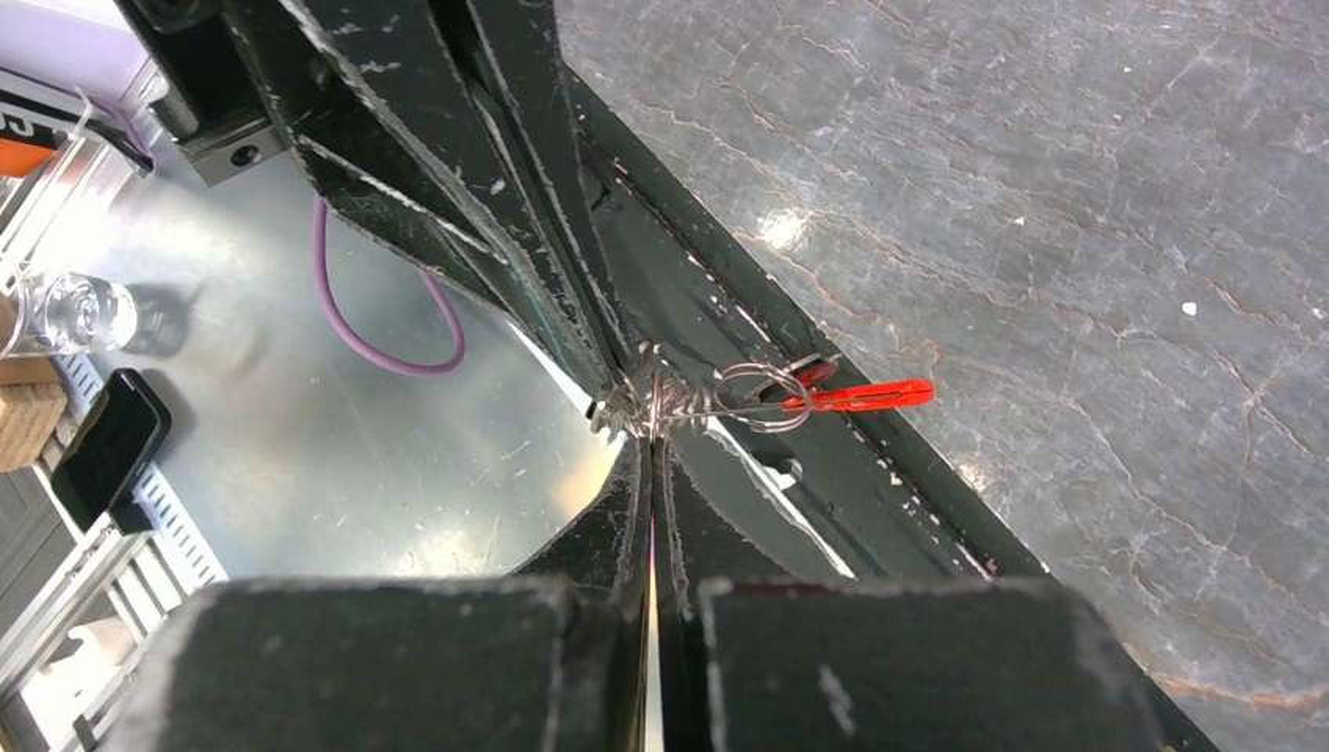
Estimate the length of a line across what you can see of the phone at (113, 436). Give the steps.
True size ~ 13.8 cm
Edge pixels: (97, 518), (127, 369)
Apparent size = sqrt((127 - 97)**2 + (518 - 369)**2) = 152 px
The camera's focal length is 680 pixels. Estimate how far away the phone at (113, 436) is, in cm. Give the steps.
Distance = focal length * true size / apparent size = 680 * 13.8 / 152 = 61.7 cm
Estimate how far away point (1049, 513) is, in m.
0.38
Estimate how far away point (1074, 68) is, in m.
0.38
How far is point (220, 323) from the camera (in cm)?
56.7
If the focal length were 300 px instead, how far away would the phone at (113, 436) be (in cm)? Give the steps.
Distance = focal length * true size / apparent size = 300 * 13.8 / 152 = 27.2 cm
